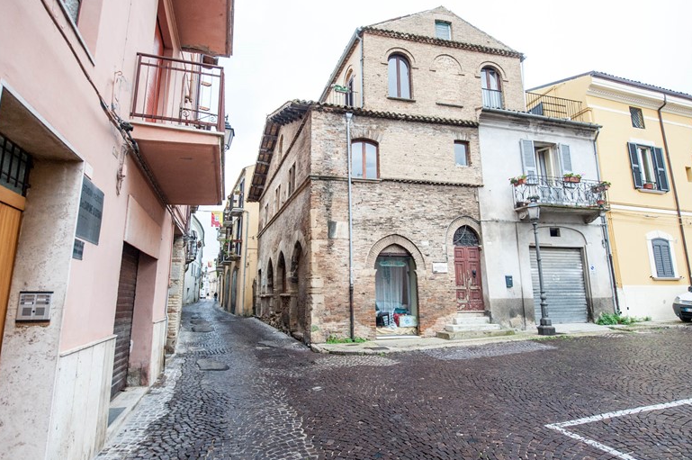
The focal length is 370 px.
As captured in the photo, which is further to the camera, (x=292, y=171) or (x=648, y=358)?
(x=292, y=171)

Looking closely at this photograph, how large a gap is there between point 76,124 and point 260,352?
787 cm

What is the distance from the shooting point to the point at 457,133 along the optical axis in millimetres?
13042

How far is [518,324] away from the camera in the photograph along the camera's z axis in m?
12.2

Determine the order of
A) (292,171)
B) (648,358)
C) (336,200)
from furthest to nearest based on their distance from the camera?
1. (292,171)
2. (336,200)
3. (648,358)

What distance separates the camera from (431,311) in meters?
11.6

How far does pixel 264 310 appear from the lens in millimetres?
18366

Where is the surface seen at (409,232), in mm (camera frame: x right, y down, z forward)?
(2088, 82, 11921)

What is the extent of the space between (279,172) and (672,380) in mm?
14835

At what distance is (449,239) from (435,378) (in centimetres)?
646

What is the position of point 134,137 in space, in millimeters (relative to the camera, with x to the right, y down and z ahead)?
(-2473, -1087, 4278)

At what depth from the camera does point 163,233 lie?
23.5 ft

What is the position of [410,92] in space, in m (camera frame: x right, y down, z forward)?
(2.37, -5.04, 13.29)

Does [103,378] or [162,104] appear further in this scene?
[162,104]

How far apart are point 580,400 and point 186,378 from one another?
21.2 ft

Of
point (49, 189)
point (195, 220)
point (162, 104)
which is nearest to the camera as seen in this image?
point (49, 189)

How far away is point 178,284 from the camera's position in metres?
10.3

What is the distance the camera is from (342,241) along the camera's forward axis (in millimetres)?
11318

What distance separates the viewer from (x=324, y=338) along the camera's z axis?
10.6 meters

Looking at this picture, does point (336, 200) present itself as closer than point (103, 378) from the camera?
No

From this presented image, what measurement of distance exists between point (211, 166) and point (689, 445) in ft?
20.6

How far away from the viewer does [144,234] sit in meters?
5.48

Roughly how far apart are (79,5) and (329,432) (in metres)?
4.93
